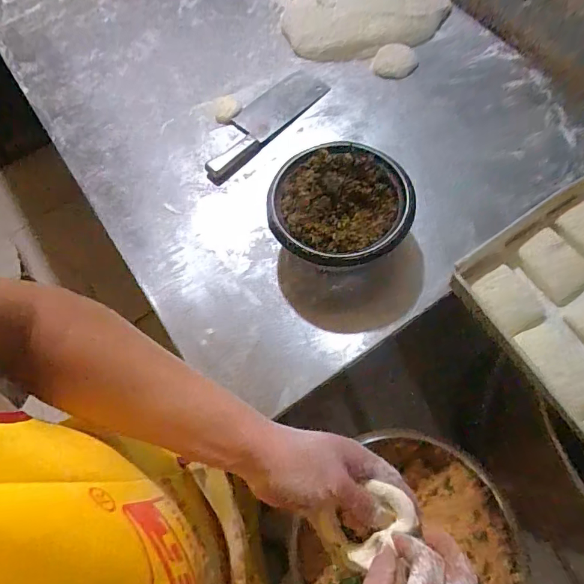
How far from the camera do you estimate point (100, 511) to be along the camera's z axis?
28.2cm

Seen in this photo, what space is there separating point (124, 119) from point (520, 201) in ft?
2.274

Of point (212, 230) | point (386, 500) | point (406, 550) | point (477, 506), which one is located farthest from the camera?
point (477, 506)

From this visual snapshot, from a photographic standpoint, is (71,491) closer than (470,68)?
Yes

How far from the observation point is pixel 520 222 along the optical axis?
587 millimetres

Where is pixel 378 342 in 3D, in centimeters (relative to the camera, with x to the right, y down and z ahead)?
(11.8, 6.8, 59.7)

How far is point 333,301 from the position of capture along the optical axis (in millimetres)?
643

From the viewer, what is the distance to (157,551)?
308 millimetres

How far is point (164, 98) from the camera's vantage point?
2.685 ft

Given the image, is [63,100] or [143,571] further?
[63,100]

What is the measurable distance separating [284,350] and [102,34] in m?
0.759

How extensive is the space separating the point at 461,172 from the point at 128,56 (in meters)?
0.666

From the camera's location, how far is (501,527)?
73.7cm

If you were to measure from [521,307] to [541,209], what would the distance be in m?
0.143

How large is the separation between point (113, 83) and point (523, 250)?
0.772m

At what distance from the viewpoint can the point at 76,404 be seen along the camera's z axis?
34.0cm

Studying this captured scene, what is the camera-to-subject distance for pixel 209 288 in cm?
64.2

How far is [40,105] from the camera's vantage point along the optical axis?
83.9 cm

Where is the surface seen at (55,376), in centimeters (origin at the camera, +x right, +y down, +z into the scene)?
(-17.9, 6.4, 33.4)

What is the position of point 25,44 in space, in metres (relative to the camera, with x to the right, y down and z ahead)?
(-0.553, -0.514, 0.914)

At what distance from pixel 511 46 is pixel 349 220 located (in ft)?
1.603

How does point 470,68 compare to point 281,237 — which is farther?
point 470,68

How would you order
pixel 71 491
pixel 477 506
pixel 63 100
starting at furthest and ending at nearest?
1. pixel 63 100
2. pixel 477 506
3. pixel 71 491
